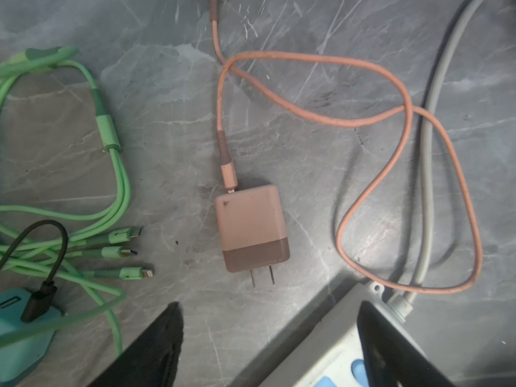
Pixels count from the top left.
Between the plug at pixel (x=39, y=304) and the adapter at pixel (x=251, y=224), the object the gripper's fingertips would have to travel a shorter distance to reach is the adapter.
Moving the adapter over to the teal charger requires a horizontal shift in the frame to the left.
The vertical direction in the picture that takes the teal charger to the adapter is up.
